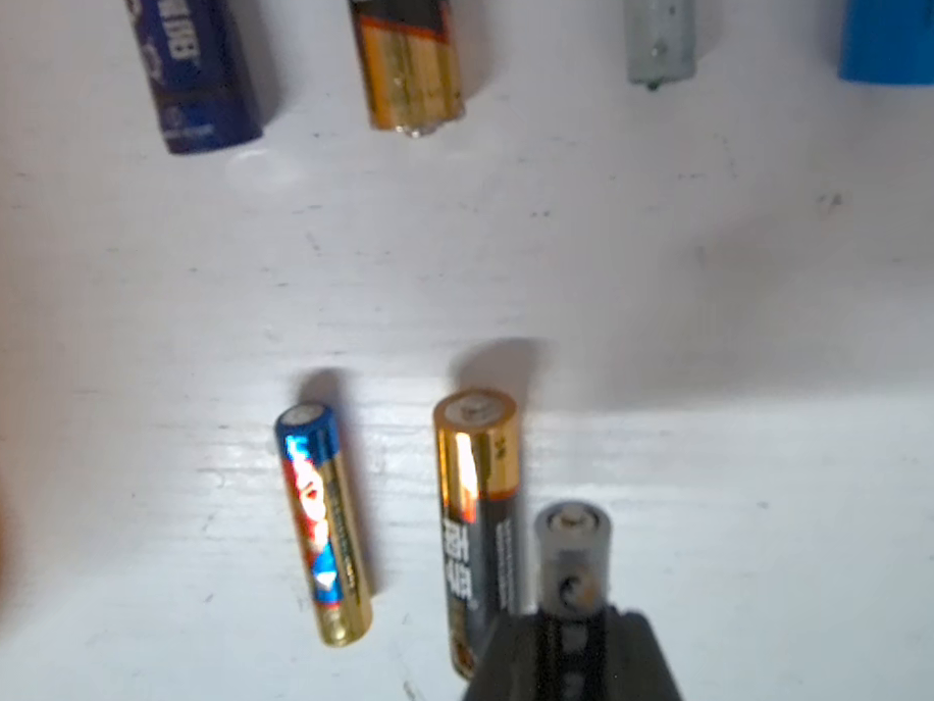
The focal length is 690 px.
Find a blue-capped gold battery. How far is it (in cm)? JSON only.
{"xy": [305, 430], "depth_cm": 11.4}
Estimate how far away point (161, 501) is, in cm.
12.7
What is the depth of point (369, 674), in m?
0.14
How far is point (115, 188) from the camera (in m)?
0.11
